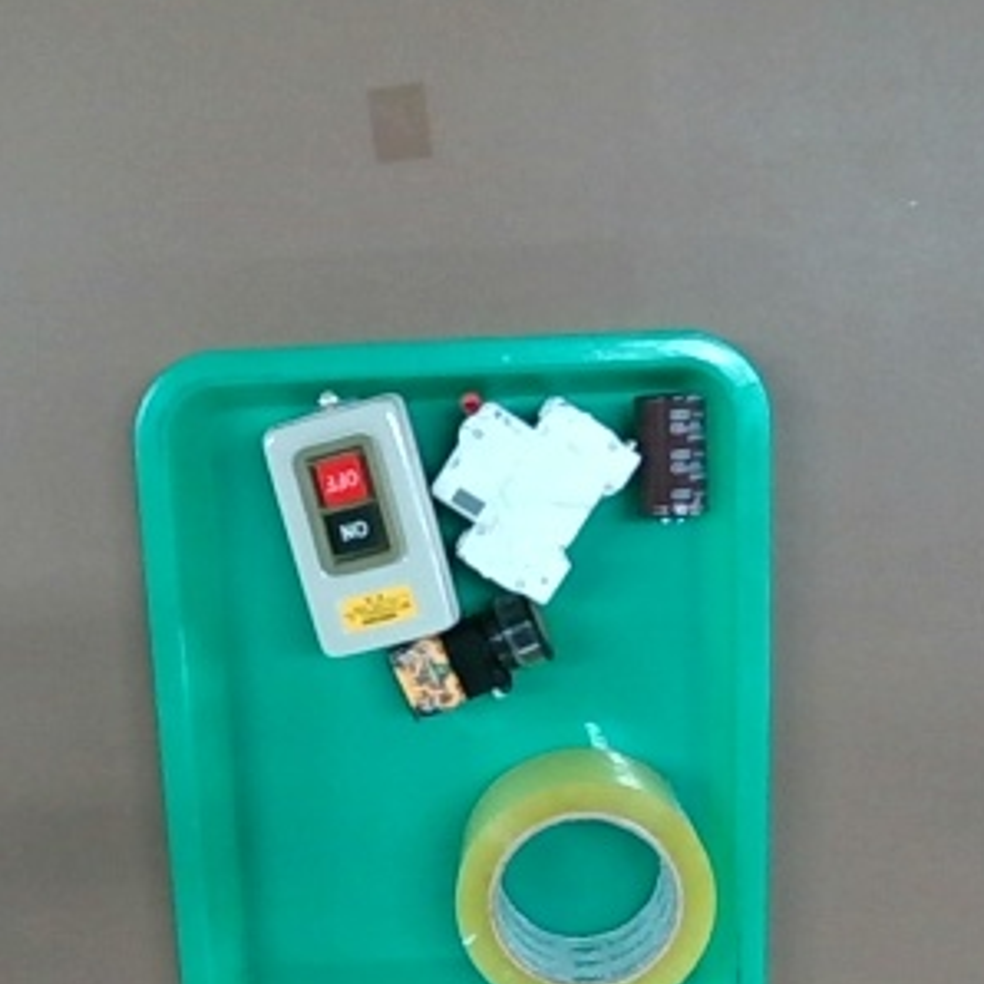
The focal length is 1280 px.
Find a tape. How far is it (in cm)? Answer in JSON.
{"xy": [605, 972], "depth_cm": 56.7}
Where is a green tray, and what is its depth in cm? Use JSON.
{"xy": [321, 804], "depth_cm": 59.2}
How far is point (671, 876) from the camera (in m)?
0.55
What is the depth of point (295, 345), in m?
0.54
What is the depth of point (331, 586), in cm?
52.3
